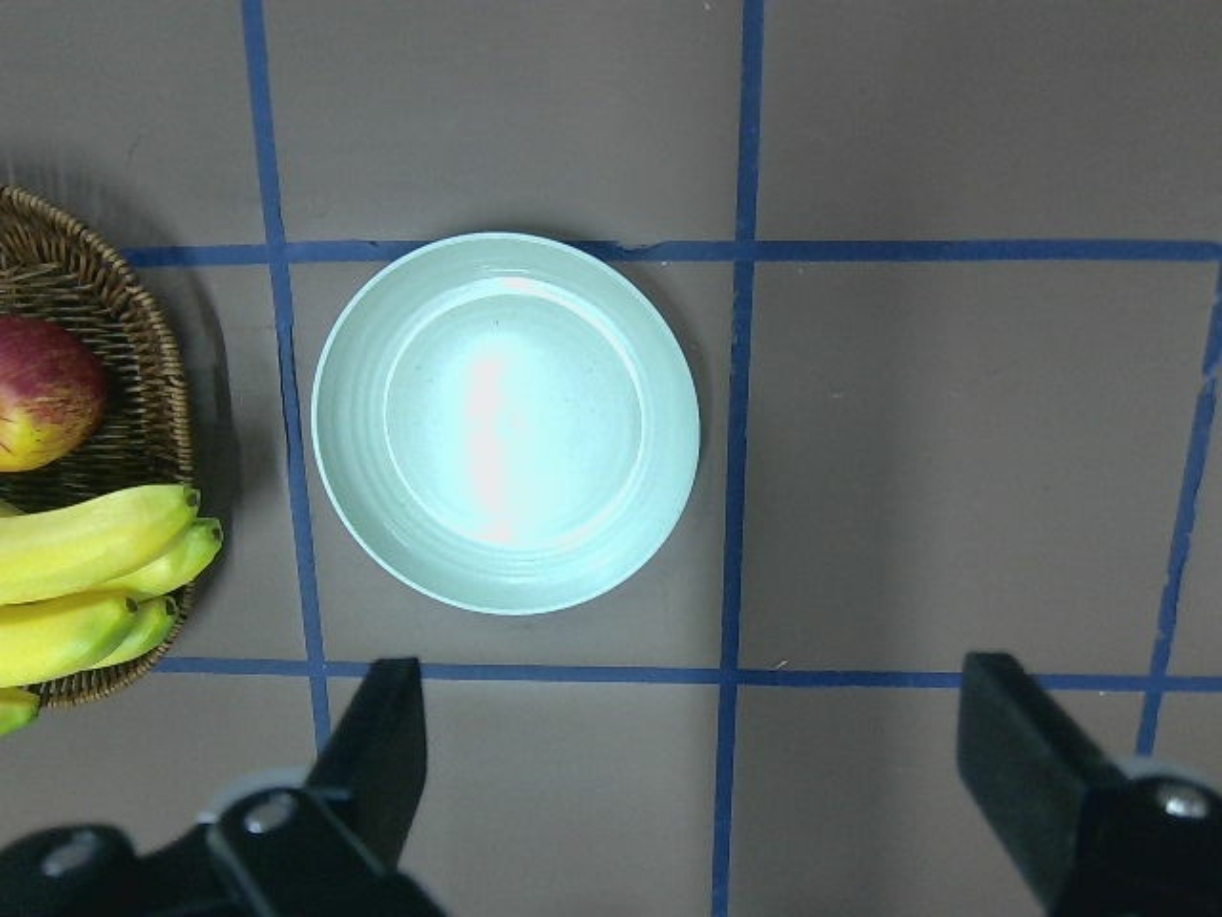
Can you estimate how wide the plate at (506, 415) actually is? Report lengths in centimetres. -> Probably around 19.6 cm.
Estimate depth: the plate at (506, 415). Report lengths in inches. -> Approximately 18.4 in.
